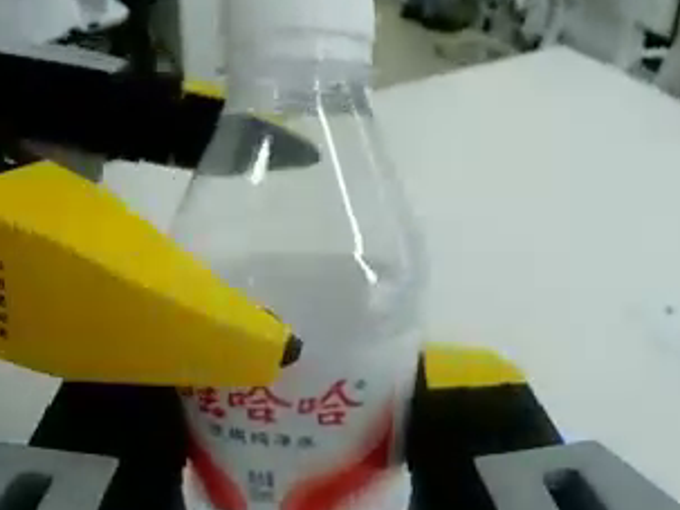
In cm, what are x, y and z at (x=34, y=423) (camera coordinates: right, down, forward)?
(-19.2, 12.6, 25.7)

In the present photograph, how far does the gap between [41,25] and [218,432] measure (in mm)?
548

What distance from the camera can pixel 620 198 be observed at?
0.48 m

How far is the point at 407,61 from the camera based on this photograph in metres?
2.79

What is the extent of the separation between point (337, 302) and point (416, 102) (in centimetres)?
60.1

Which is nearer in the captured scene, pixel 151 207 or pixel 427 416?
pixel 427 416

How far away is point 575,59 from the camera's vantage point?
0.83 m

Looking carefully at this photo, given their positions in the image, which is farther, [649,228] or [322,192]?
[649,228]

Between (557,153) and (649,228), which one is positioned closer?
(649,228)

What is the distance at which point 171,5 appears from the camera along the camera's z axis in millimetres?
1588

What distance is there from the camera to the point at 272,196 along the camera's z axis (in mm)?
84

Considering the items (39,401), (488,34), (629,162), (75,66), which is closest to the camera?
(75,66)

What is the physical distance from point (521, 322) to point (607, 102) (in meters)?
0.54

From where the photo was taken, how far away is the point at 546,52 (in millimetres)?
851

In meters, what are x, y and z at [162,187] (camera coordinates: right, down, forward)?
(-0.179, -0.064, 0.455)

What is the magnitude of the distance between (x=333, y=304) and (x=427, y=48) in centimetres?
326.6

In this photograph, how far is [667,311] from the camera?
358 mm

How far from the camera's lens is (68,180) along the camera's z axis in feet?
0.21

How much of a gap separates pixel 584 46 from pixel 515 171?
6.326 ft

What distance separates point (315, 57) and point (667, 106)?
0.89 meters

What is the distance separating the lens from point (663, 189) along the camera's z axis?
1.631 feet

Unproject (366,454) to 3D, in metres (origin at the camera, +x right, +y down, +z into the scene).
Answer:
(0.006, 0.040, 0.088)

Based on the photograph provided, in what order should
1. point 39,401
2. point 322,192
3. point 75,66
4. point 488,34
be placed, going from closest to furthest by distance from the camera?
point 322,192, point 75,66, point 39,401, point 488,34
